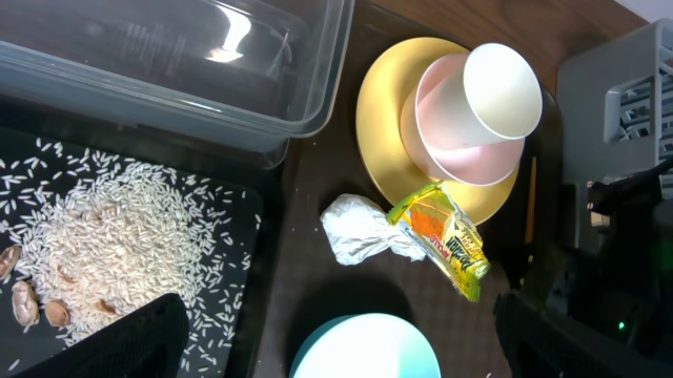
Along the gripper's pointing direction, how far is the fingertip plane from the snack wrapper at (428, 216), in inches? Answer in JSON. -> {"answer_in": 6.7}
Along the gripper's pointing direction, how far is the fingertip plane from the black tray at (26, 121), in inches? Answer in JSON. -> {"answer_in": 5.7}
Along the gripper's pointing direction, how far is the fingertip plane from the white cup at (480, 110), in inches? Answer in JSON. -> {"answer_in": 7.1}
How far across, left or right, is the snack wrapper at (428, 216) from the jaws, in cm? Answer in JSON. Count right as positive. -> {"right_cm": 7.3}
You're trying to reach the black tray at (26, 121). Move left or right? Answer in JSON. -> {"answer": "left"}
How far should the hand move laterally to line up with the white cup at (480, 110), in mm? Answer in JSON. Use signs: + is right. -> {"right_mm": 104}
